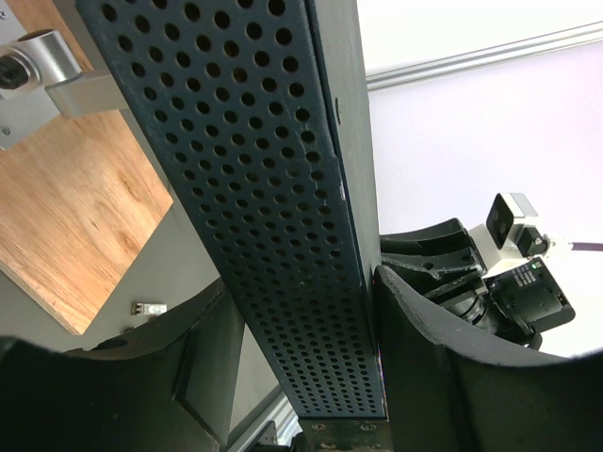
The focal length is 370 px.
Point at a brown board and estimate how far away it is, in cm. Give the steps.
Pixel: (85, 200)
Opposite edges: (12, 147), (134, 258)
Span in the image = √((134 − 12)² + (258 − 147)²) = 165 px
Real span ≈ 16.6 cm
Distance = focal length × real span ÷ span in the image = 370 × 16.6 ÷ 165 = 37.2 cm
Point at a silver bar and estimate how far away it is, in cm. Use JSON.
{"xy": [589, 33], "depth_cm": 78.1}
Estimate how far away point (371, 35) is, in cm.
82.3
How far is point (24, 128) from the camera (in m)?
0.325
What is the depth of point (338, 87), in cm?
8.6
